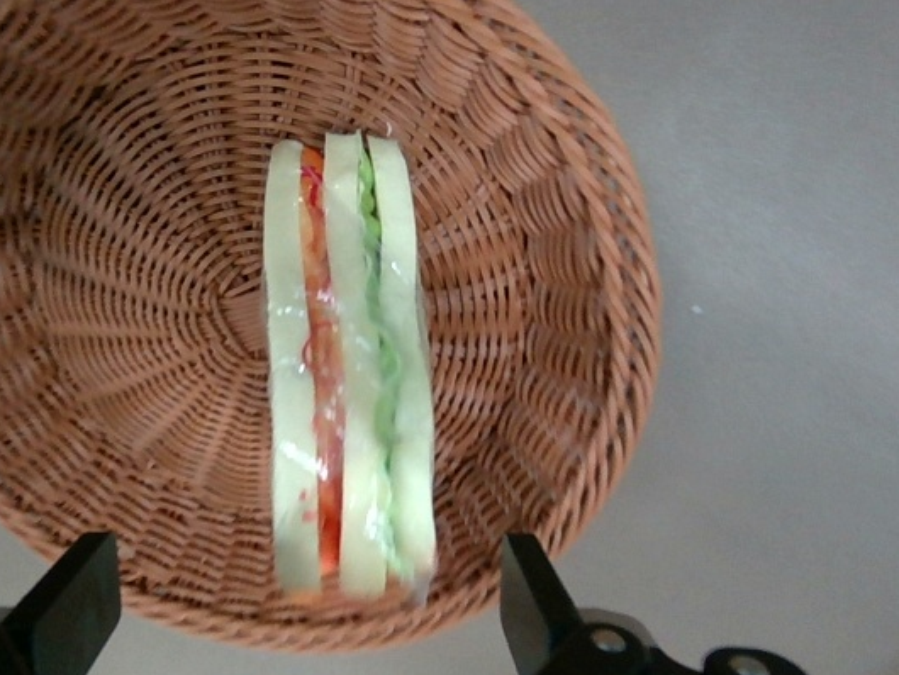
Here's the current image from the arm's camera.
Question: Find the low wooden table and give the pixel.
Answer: I can't spot any low wooden table.

Question: Which direction along each gripper axis, and how far, to get the fingertips on the basket at (39, 241)?
Answer: To land the fingertips on the basket at (39, 241), translate the gripper 5.0 inches to the left, 2.8 inches up and 5.2 inches forward.

